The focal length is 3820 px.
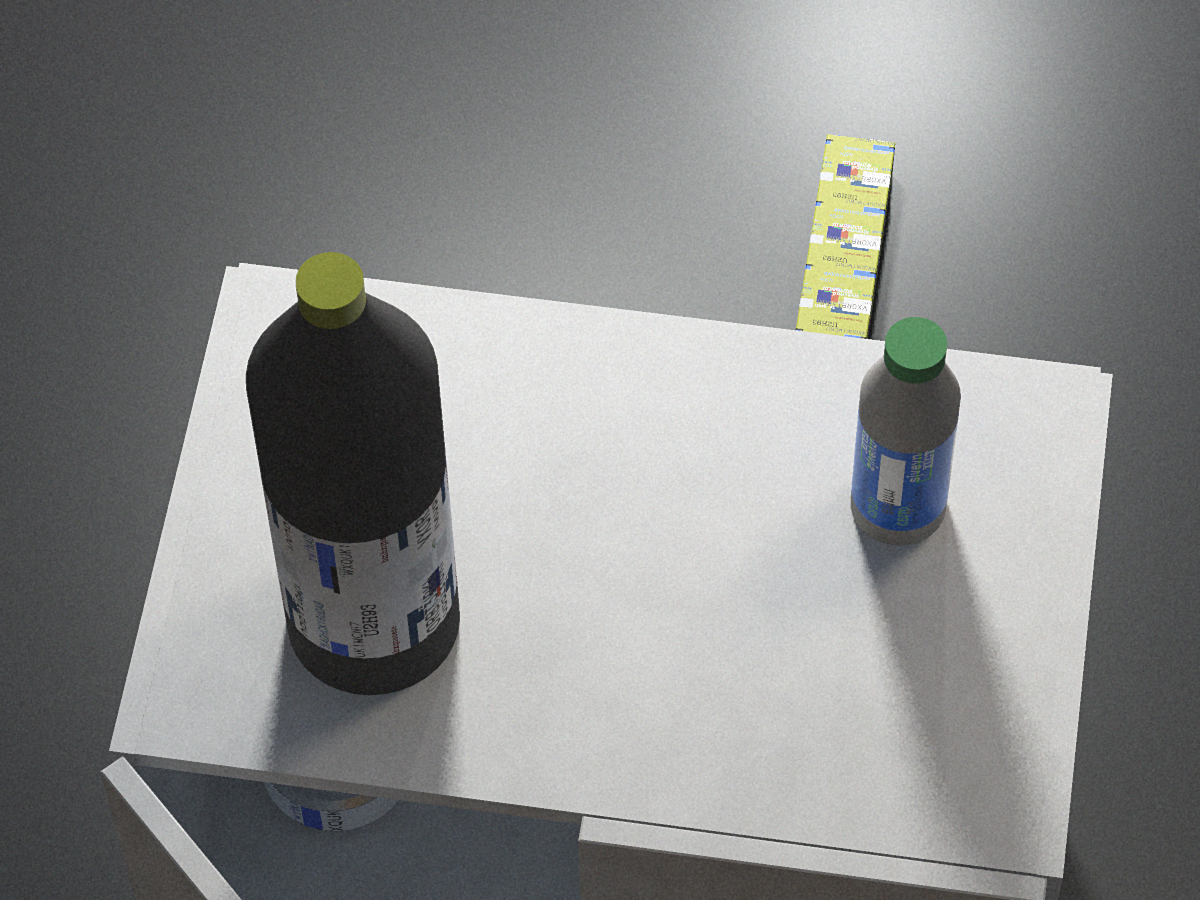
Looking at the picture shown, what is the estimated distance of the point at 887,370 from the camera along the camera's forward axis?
185.2 cm

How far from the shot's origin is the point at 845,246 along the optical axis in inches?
101.39

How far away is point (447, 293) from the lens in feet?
6.69

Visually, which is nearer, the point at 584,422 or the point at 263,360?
the point at 263,360

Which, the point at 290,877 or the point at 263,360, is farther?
the point at 290,877

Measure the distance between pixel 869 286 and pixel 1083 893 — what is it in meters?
0.44

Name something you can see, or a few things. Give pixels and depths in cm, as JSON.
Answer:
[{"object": "box", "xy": [846, 237], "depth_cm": 257.9}]

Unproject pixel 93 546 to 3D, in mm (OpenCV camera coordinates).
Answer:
(-332, 63, 2507)

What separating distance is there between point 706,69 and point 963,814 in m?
0.94

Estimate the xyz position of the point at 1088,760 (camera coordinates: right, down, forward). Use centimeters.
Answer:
(30.9, 19.7, 241.9)

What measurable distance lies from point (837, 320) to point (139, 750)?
786 millimetres

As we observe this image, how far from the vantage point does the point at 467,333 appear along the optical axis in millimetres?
2027

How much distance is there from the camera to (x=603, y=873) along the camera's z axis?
1903mm

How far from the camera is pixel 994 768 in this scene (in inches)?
74.50

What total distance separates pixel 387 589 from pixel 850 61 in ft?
3.22

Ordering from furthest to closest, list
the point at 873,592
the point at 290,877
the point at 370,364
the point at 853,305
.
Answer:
the point at 853,305, the point at 290,877, the point at 873,592, the point at 370,364

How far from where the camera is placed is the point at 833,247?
2.58m

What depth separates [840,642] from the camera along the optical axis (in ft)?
6.33
